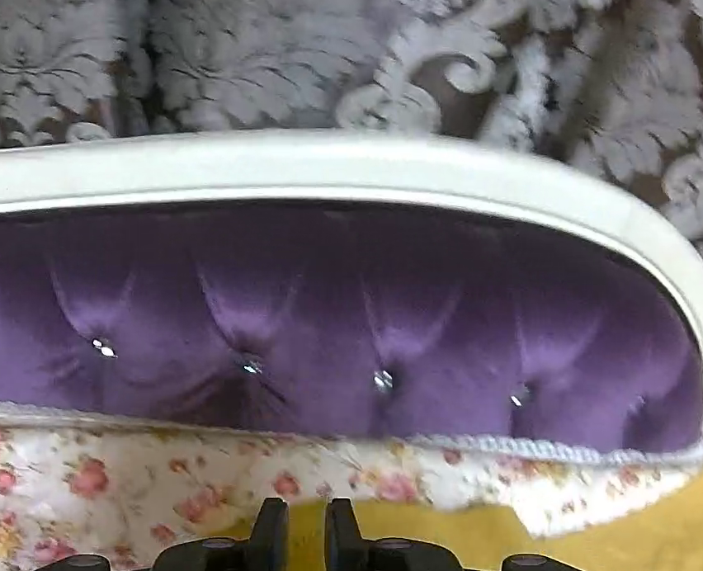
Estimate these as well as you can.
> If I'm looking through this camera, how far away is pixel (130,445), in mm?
About 327mm
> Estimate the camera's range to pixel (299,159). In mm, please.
About 370mm
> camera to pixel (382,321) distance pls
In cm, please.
About 37.4cm
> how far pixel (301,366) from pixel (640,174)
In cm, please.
About 27.5cm
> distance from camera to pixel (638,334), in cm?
About 40.3cm
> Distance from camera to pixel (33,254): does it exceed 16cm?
Yes
